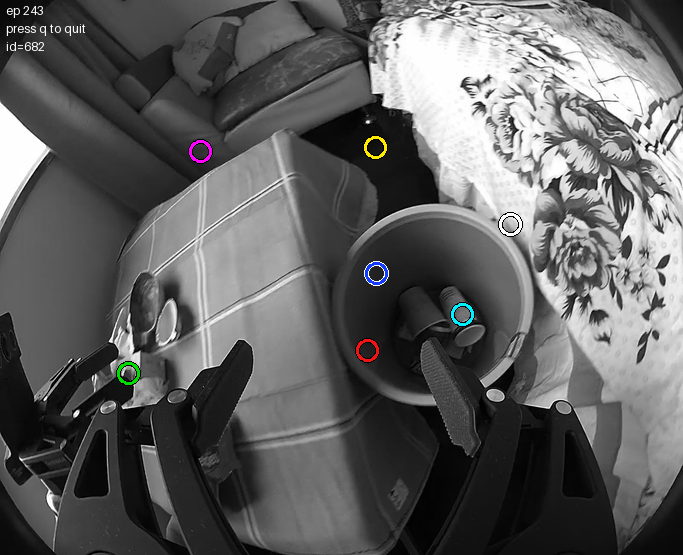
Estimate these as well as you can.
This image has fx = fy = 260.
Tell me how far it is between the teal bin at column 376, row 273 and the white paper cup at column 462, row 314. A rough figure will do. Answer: ~178 millimetres.
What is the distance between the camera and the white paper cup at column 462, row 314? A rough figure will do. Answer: ~415 millimetres.
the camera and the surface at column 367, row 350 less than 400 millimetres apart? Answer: Yes.
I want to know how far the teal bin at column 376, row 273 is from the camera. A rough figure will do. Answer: ~383 millimetres.
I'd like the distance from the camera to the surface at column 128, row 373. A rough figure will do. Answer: ~267 millimetres.
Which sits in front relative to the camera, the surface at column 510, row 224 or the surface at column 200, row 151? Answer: The surface at column 510, row 224.
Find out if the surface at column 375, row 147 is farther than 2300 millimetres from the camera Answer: No.
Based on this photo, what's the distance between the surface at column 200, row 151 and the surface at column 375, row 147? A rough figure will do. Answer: ~752 millimetres.
